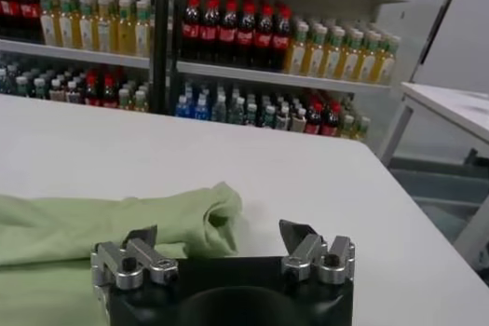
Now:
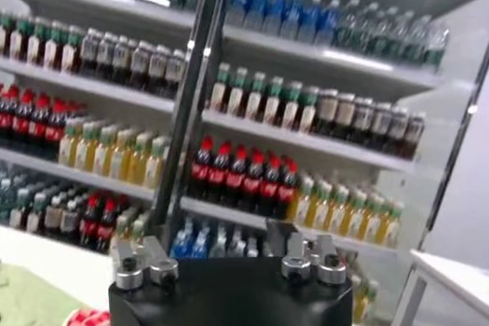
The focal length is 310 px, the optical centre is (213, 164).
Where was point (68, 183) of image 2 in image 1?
[62, 67]
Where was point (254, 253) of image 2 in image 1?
[254, 107]
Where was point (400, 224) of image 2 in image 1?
[395, 58]
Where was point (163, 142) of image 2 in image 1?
[148, 2]
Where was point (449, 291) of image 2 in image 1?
[430, 112]
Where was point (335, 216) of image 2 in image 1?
[331, 59]
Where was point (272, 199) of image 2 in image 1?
[267, 50]
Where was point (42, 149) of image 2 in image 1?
[24, 31]
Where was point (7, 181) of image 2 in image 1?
[2, 70]
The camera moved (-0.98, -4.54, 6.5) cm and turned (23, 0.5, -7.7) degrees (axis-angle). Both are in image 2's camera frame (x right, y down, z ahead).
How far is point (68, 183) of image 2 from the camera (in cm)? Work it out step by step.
Same point in image 1: (62, 67)
Lens distortion: small
Without the rotation = (62, 67) rotated by (-23, -0.5, 7.7) degrees = (72, 176)
Disparity in y = 176 − 183 = -7 px, too small to triangulate
Estimated depth ≈ 150.2 cm
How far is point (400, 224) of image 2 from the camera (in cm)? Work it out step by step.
Same point in image 1: (395, 58)
Lens distortion: small
Without the rotation = (395, 58) rotated by (-23, -0.5, 7.7) degrees = (389, 210)
Disparity in y = 210 − 224 = -14 px
Pixels from centre = 210 − 164 = 46 px
Depth = (focal length × move down − pixels from centre × move ahead) / disparity = (310 × (-4.54) − 46 × 6.5) / (-14) = (-1407.4 − 299) / (-14) = -1706.4 / (-14) = 121.9 cm
